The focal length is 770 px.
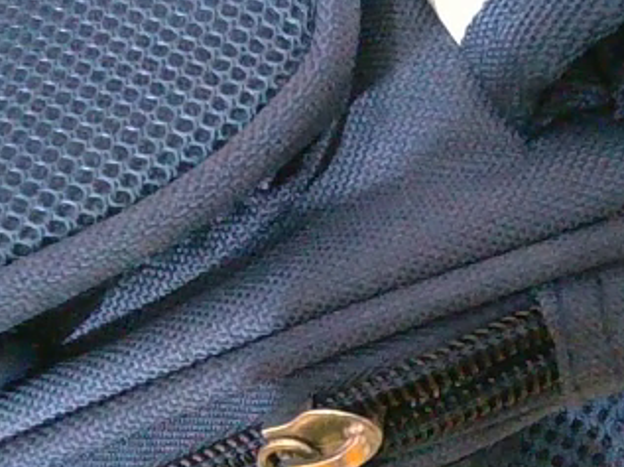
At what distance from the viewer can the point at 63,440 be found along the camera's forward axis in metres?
0.090

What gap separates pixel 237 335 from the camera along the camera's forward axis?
0.281 ft

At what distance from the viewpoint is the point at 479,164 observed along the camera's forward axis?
0.083 metres

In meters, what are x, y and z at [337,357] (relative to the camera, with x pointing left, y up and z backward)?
(-0.003, -0.013, -0.083)

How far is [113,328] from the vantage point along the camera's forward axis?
8.9cm

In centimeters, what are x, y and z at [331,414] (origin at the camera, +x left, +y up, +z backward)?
(-0.2, -1.9, -8.1)

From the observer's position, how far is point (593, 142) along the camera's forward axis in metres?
0.079

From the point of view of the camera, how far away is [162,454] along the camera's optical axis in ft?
0.299

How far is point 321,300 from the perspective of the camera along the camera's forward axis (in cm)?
8.3

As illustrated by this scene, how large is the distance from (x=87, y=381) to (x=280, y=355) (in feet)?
0.072

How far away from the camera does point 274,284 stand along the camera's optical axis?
0.283 ft

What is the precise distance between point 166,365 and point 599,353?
0.156 ft

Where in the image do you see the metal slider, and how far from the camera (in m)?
[321, 448], 0.084 m
